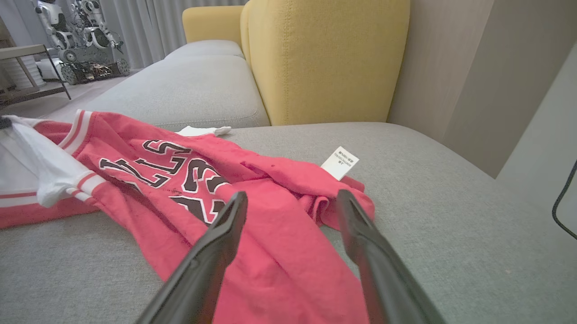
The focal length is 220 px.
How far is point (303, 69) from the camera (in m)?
0.483
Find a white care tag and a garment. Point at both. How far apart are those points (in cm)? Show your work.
White care tag: pixel (341, 161), depth ≈ 22.8 cm
Garment: pixel (159, 177), depth ≈ 24.7 cm
Offset across the image ≈ 20.0 cm
Depth offset = 24.7 - 22.8 = 1.9 cm
Straight-line distance = √(offset across the image² + depth offset²) = √(20.0² + 1.9²) = 20.1 cm
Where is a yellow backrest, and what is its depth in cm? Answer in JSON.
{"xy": [323, 45], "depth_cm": 45.7}
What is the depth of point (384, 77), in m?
0.520
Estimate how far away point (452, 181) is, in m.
0.279
